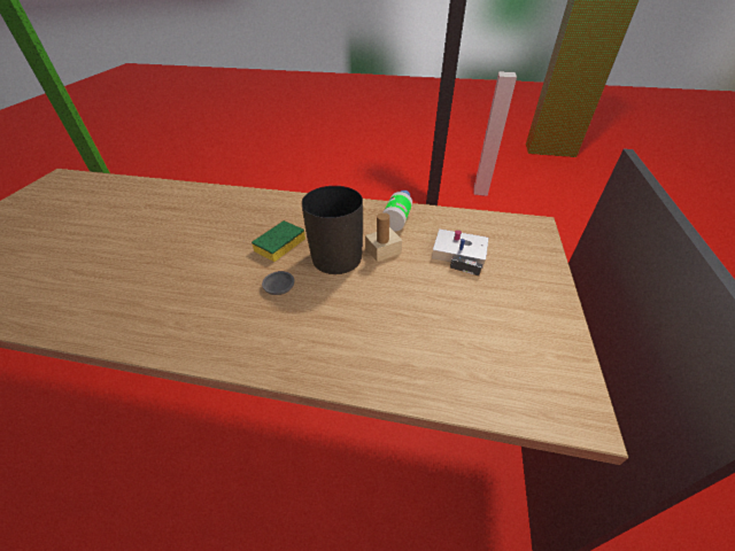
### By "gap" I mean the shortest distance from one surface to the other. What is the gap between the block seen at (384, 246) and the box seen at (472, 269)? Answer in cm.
11.7 centimetres

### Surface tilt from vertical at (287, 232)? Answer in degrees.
89°

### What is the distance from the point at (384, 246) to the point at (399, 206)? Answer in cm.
14.0 centimetres

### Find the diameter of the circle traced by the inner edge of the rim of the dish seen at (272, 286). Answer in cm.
5.9 centimetres

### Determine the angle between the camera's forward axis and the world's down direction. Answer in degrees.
47°

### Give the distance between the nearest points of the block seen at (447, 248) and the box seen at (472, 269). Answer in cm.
0.9 centimetres

